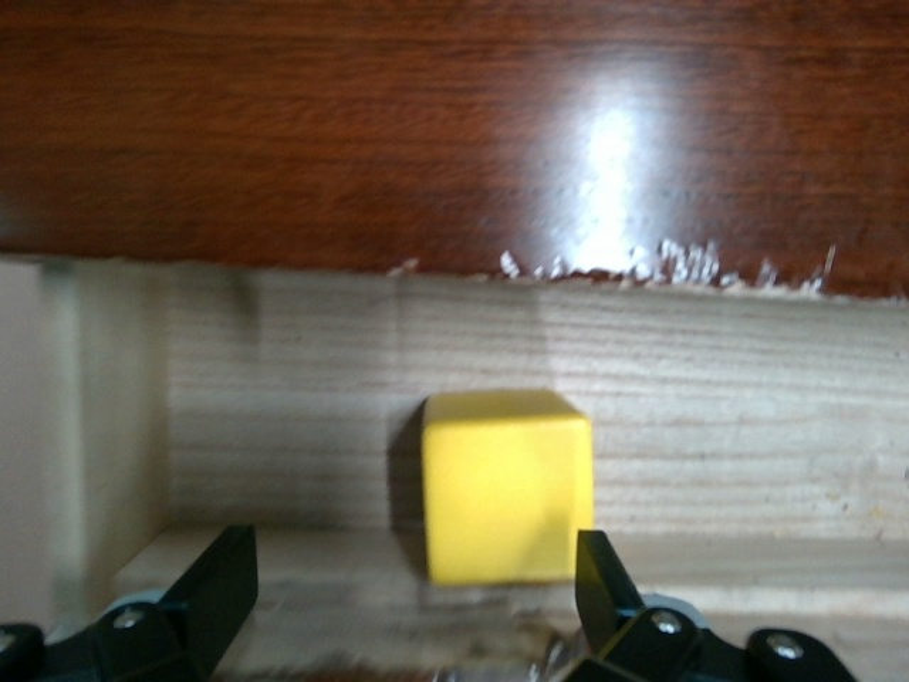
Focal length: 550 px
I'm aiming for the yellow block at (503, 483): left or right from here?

right

